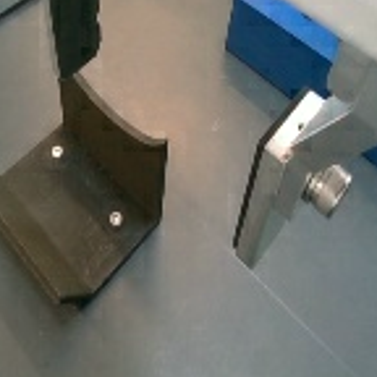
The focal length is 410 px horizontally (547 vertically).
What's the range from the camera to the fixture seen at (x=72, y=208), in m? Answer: roughly 0.328 m
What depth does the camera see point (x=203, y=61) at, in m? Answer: roughly 0.446 m
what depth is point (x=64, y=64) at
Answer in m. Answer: roughly 0.150 m
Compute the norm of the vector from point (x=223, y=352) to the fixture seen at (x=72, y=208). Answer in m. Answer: roughly 0.147 m
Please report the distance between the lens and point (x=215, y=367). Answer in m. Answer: roughly 0.289 m
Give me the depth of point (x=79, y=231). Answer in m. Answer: roughly 0.319 m
